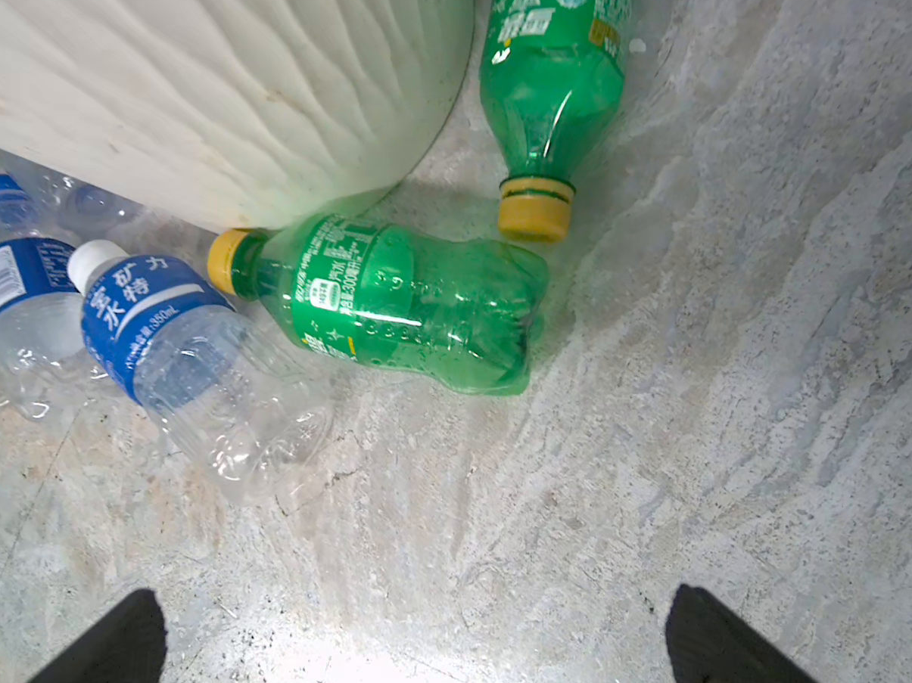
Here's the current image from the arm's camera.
Q1. In the wrist camera image, does the yellow cap at <536, 199> need to be moved right or left to be at the white cap at <98, 253>?
A1. left

Q2. If the robot picked up the green bottle at <552, 76>, would it need to carry it left or right to reach the white cap at <98, 253>?
A2. left

Q3. Against the yellow cap at <536, 199>, is the green bottle at <552, 76> down or up in the picture?
A3. up

Q4. Is the yellow cap at <536, 199> thinner than 13 millimetres in width? Return a boolean.
A4. false

Q5. With the green bottle at <552, 76> as the fixed target, is the white cap at <98, 253> moved down or up in the image?
A5. up

